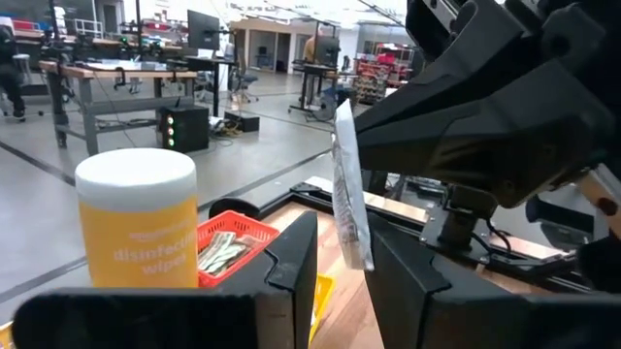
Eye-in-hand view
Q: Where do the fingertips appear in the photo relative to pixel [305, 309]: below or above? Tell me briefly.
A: The fingertips appear above pixel [305, 309] in the photo.
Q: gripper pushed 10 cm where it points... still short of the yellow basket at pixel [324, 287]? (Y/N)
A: Y.
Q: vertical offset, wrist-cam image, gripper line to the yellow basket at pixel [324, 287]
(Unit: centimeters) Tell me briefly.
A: Just 22.8 cm down.
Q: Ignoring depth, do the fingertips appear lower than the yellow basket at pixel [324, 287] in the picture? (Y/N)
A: N.
